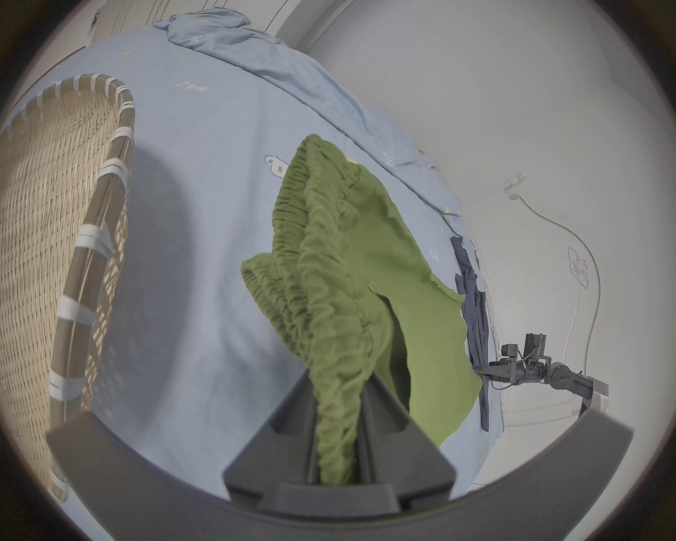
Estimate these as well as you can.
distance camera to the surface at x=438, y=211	26.6 inches.
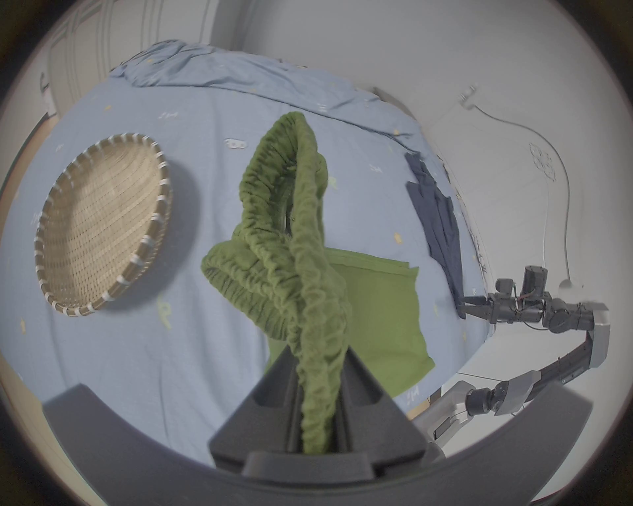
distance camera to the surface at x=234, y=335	8.5 inches.
